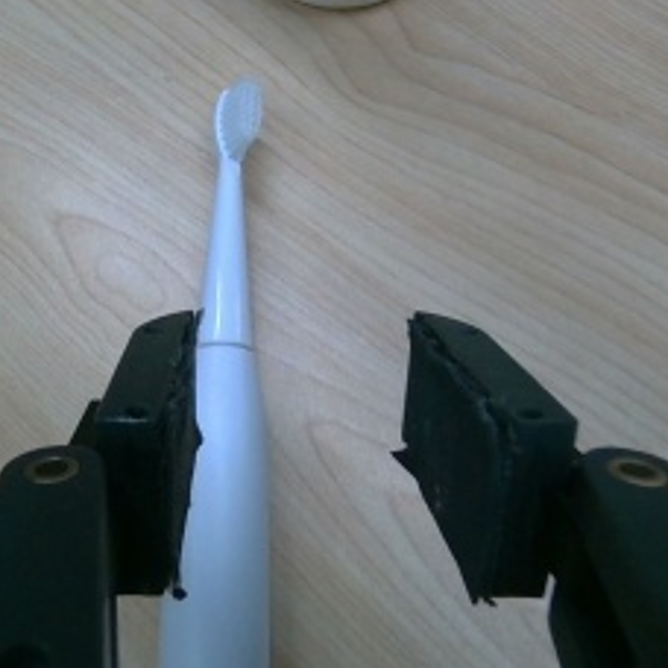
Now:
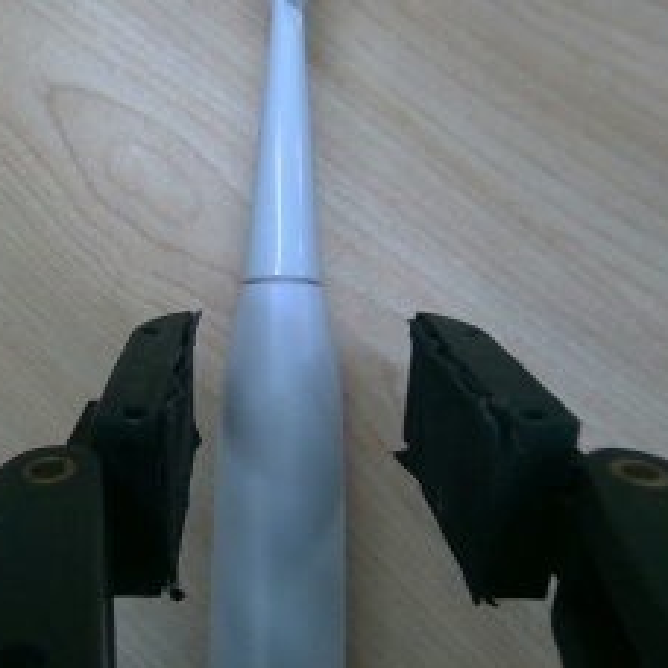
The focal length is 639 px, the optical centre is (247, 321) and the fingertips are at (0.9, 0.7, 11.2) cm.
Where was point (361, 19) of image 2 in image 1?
[287, 170]
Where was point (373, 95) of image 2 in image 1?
[295, 221]
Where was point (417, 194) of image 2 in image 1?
[329, 291]
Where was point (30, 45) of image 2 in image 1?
[46, 187]
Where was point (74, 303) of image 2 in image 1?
[66, 372]
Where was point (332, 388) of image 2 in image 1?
[264, 430]
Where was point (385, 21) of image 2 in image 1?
[304, 172]
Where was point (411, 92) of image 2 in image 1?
[323, 219]
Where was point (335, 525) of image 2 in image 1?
[264, 541]
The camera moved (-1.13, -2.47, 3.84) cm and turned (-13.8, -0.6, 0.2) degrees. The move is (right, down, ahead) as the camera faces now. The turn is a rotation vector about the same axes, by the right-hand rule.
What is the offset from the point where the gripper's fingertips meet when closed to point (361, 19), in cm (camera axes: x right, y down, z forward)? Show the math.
Match in image 1: (287, 170)
Lens distortion: small
With the camera's turn undone = (287, 170) rotated by (13.8, 0.6, -0.2) degrees = (297, -6)
Shift in x = 297 − 361 = -64 px
Pixels from centre = 297 − 247 = 50 px
Depth = (focal length × move right − pixels from centre × move ahead) / shift = (639 × (-1.13) − 50 × 3.84) / (-64) = (-722.07 − 192) / (-64) = -914.07 / (-64) = 14.3 cm
Right of the camera = (x − centre x) × depth / focal length = (361 − 247) × 14.3 / 639 = 2.6 cm
Down from the camera = (y − centre y) × depth / focal length = (19 − 321) × 14.3 / 639 = -6.8 cm
Offset = (right, down, depth) − fingertips = (2.6, -6.8, 14.3) − (0.9, 0.7, 11.2) = (1.7, -7.5, 3.1) cm
Between the fingers? no
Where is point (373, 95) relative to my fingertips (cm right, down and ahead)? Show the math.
Match in image 1: (295, 221)
Lens distortion: small
With the camera's turn undone = (295, 221) rotated by (13.8, 0.6, -0.2) degrees = (305, 53)
Shift in x = 305 − 373 = -68 px
Pixels from centre = 305 − 247 = 58 px
Depth = (focal length × move right − pixels from centre × move ahead) / shift = (639 × (-1.13) − 58 × 3.84) / (-68) = (-722.07 − 222.72) / (-68) = -944.79 / (-68) = 13.9 cm
Right of the camera = (x − centre x) × depth / focal length = (373 − 247) × 13.9 / 639 = 2.7 cm
Down from the camera = (y − centre y) × depth / focal length = (95 − 321) × 13.9 / 639 = -4.9 cm
Offset = (right, down, depth) − fingertips = (2.7, -4.9, 13.9) − (0.9, 0.7, 11.2) = (1.8, -5.6, 2.7) cm
Between the fingers? no
